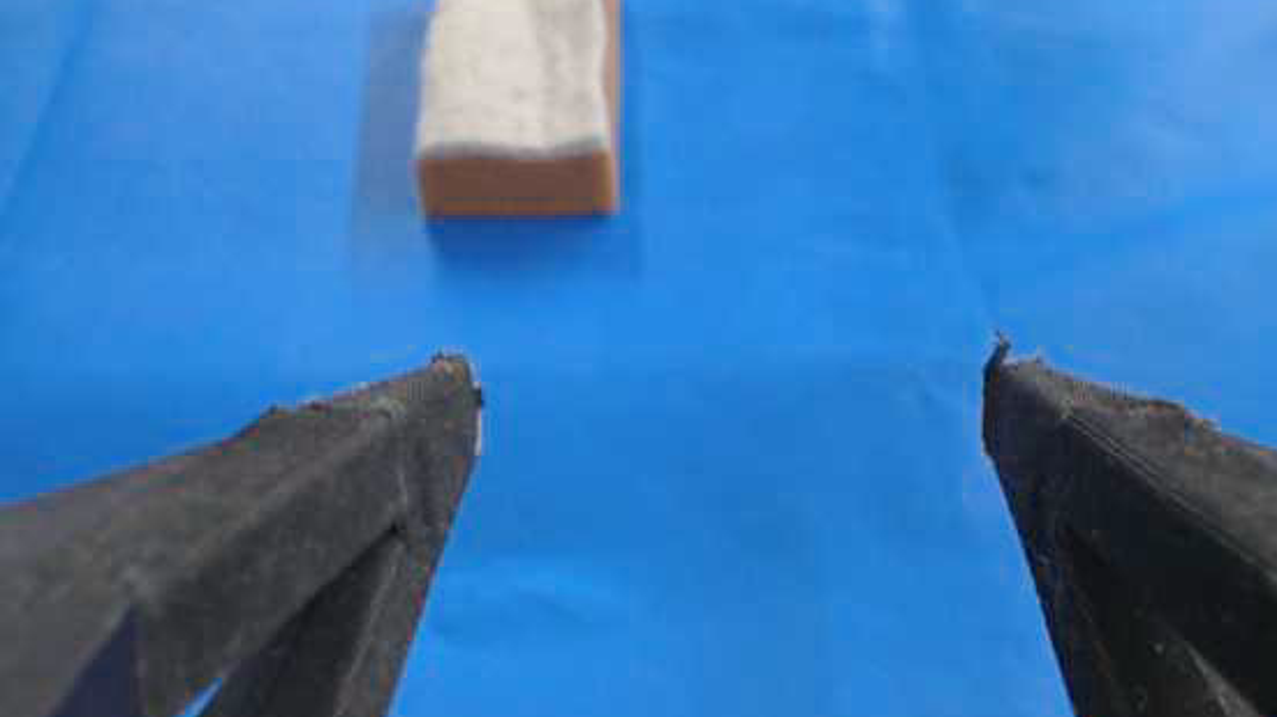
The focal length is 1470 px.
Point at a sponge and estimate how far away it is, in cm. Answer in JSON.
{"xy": [521, 79], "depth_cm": 42.4}
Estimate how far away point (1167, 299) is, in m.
0.411
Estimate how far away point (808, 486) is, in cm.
37.2
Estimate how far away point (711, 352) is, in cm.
40.2
